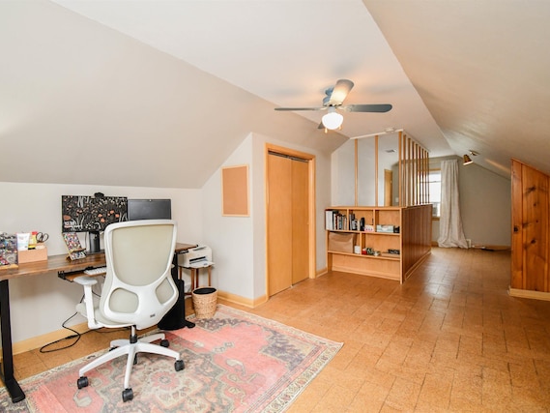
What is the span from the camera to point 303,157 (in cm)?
433

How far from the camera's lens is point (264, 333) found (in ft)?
8.82

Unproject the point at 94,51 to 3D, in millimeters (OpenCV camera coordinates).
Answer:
(-1194, -1022, 1781)

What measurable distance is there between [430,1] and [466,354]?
2.57 m

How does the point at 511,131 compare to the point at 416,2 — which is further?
the point at 511,131

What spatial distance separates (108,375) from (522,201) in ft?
16.4

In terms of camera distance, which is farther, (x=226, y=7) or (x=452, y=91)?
(x=452, y=91)

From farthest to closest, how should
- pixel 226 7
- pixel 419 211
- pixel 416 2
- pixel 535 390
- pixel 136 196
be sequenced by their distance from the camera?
pixel 419 211, pixel 136 196, pixel 535 390, pixel 226 7, pixel 416 2

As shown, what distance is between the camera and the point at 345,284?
419 cm

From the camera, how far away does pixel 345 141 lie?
500 centimetres

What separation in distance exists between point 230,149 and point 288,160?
0.97m

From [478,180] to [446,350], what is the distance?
257 inches

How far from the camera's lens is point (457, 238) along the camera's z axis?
23.8 feet

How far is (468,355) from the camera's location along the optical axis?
7.42 feet

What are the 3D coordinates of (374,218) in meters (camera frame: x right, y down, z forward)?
(1.63, 0.19, 4.43)

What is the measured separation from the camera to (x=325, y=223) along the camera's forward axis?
4880mm

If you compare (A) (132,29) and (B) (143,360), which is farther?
(B) (143,360)

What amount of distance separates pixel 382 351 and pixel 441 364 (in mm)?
434

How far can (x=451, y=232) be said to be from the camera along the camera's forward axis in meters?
7.33

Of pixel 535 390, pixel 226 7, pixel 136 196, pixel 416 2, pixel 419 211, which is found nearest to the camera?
pixel 416 2

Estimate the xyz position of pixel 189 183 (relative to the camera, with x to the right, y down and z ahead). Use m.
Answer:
(-1.16, -0.32, 3.67)

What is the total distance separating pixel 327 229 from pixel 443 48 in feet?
11.7

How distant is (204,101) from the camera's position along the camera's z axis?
2596mm
